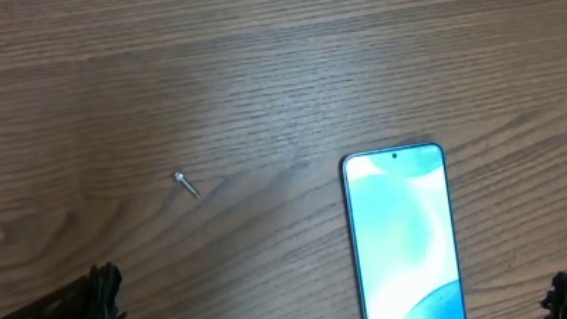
To be in line with the small screw, the fingertips should slide 10.1 cm to the left.
The side-to-side move that centers the gripper on the phone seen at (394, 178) is 3.9 cm to the right.
Along the tool axis, the small screw sits beyond the tool tip by 17.9 cm.
The phone lies ahead of the gripper tips, along the gripper axis, by 20.1 cm.
